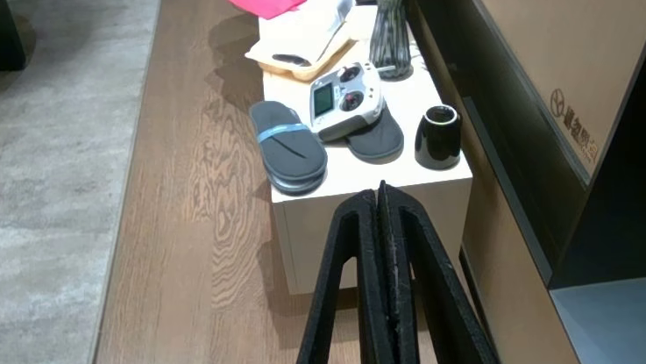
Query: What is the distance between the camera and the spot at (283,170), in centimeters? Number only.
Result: 106.2
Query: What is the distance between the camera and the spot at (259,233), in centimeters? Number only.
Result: 153.6
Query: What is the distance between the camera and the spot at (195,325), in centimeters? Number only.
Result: 133.4
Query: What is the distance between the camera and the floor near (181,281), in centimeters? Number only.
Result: 143.4
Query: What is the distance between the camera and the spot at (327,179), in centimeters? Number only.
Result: 108.3
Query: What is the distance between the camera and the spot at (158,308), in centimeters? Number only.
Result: 137.9
